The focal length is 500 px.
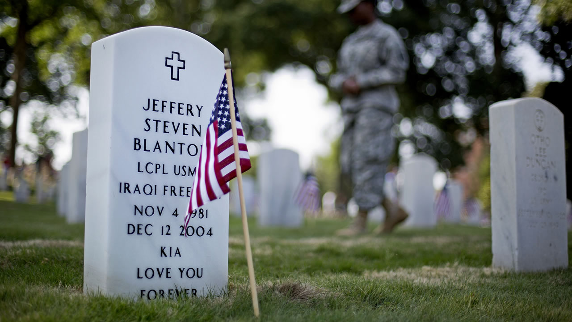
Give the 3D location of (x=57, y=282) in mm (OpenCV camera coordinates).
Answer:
(-1417, 752, 3082)

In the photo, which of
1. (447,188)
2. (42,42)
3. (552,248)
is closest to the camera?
(552,248)

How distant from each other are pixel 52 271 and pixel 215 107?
1661 mm

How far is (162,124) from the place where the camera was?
9.77ft

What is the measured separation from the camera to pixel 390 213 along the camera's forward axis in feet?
25.8

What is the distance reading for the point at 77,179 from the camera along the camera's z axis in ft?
29.5

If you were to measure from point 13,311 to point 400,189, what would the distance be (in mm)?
19195

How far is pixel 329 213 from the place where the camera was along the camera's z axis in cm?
2709

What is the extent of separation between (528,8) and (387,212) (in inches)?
140

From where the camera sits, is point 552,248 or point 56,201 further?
point 56,201

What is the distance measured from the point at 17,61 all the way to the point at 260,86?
16.0 m

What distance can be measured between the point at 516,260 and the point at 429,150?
55.9 ft

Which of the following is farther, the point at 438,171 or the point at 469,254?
the point at 438,171

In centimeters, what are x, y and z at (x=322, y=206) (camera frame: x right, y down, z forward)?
(245, 302, 3309)

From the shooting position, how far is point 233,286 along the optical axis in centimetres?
329

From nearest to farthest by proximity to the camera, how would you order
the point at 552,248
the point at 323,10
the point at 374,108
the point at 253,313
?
1. the point at 253,313
2. the point at 552,248
3. the point at 374,108
4. the point at 323,10

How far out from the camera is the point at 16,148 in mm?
14898

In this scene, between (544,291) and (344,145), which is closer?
(544,291)

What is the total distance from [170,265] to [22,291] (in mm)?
777

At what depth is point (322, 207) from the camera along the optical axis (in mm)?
32125

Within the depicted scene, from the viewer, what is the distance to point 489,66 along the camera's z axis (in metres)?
16.5

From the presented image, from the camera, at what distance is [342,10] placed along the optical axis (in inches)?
315

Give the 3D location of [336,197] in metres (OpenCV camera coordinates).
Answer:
(2.17, 1.55, 21.42)
